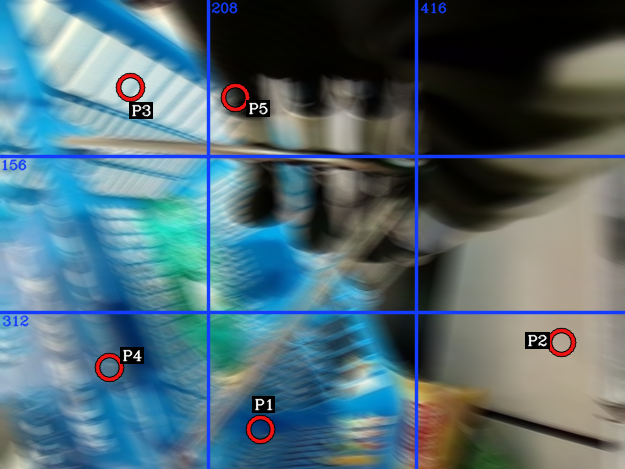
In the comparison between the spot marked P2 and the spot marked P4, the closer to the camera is the spot marked P4.
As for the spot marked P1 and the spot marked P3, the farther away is the spot marked P1.
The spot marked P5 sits 9.5 centimetres from the camera.
